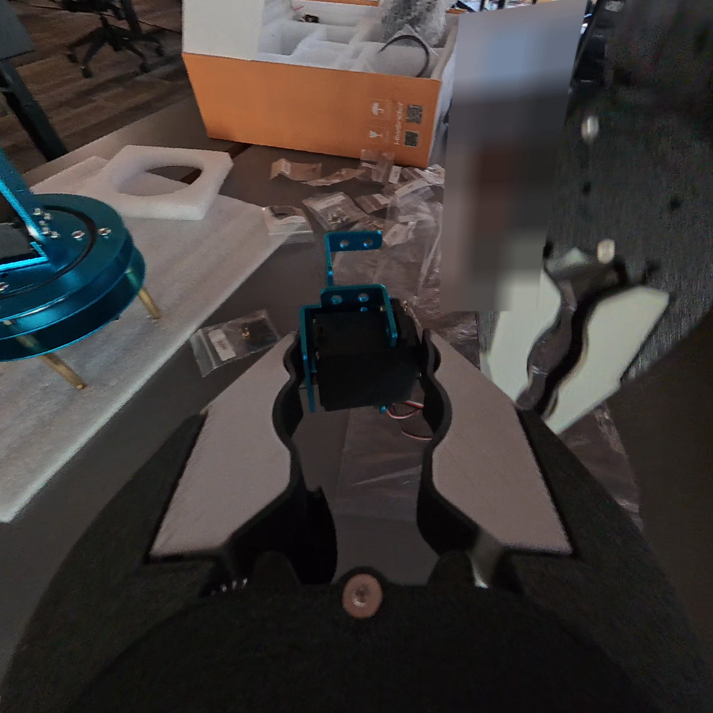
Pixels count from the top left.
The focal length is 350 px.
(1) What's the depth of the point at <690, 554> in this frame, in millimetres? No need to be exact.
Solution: It's roughly 186mm from the lens.
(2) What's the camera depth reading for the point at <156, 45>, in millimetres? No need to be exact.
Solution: About 3093mm.
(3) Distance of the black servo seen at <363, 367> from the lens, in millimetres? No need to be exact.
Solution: Close to 126mm.
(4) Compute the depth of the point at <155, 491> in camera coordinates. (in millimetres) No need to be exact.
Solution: Somewhere near 72mm.
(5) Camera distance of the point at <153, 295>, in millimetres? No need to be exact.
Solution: 296mm from the camera.
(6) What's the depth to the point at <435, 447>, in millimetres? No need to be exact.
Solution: Somewhere near 81mm.
